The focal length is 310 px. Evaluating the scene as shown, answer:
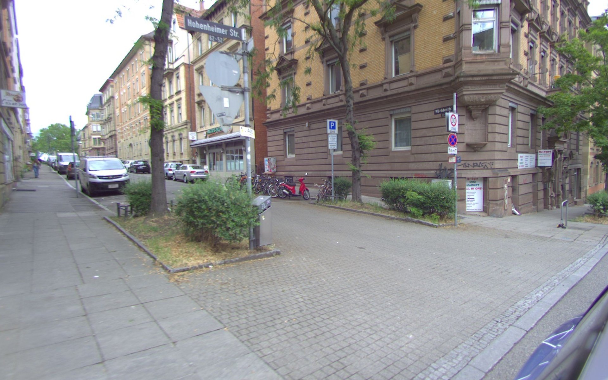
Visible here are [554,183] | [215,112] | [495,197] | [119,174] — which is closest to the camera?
[215,112]

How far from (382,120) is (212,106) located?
1260cm

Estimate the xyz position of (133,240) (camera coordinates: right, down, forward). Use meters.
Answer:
(-3.35, 1.05, 6.31)

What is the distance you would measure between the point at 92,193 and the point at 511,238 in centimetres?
1907

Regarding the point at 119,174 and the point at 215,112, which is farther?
the point at 119,174

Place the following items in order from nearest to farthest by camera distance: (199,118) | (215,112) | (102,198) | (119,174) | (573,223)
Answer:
(215,112) → (573,223) → (102,198) → (119,174) → (199,118)

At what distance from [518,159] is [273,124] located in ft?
50.3

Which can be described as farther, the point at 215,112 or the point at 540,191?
the point at 540,191

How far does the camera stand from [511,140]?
49.8 ft

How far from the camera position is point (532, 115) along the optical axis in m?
16.2

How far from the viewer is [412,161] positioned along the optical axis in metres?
15.1

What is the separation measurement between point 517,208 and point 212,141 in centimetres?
2478

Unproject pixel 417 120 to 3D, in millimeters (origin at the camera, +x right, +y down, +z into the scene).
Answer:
(5521, -2952, 14741)

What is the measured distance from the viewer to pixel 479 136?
44.3ft

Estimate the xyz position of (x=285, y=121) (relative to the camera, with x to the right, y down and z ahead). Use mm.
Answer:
(-1035, -4430, 22330)

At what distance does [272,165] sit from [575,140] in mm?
22425

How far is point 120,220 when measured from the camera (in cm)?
810

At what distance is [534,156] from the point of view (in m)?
16.7

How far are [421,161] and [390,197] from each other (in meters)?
3.98

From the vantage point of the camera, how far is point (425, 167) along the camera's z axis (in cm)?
1465

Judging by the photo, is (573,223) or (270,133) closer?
(573,223)

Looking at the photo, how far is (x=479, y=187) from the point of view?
13.7m

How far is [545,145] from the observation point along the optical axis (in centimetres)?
1882
